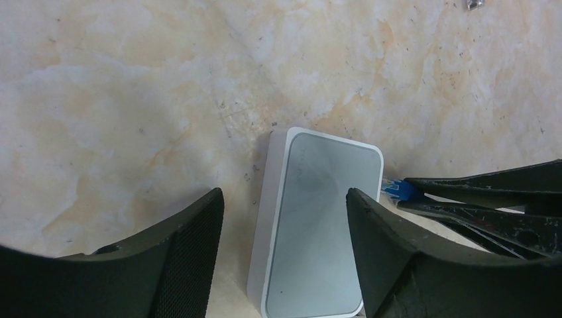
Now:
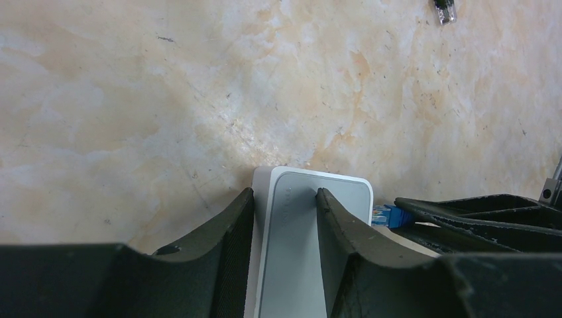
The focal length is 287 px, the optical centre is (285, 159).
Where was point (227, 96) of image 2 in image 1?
[259, 39]
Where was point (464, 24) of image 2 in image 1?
[492, 13]
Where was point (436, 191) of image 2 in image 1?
[446, 169]
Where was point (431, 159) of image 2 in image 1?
[444, 137]
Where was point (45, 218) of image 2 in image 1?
[89, 116]
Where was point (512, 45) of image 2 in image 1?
[539, 42]
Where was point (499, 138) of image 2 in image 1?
[515, 131]
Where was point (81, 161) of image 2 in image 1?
[125, 72]
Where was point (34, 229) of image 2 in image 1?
[79, 124]
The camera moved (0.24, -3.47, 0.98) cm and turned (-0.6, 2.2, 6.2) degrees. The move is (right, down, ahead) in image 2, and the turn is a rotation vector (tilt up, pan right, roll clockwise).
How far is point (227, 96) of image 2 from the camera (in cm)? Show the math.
In image 1: (259, 39)
Lens distortion: small
Without the rotation = (259, 39) rotated by (0.6, -2.2, -6.2) degrees = (235, 39)
Shift in y = 39 - 96 = -57 px
Pixels from centre = 39 - 159 = -120 px
Depth = (focal length * move down - pixels from centre * move ahead) / shift = (287 * (-3.47) - (-120) * 0.98) / (-57) = (-995.89 - (-117.6)) / (-57) = -878.29 / (-57) = 15.4 cm
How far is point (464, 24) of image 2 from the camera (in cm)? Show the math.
In image 1: (492, 13)
Lens distortion: small
Without the rotation = (492, 13) rotated by (0.6, -2.2, -6.2) degrees = (460, -8)
Shift in y = -8 - 24 = -32 px
Pixels from centre = -8 - 159 = -167 px
Depth = (focal length * move down - pixels from centre * move ahead) / shift = (287 * (-3.47) - (-167) * 0.98) / (-32) = (-995.89 - (-163.66)) / (-32) = -832.23 / (-32) = 26.0 cm
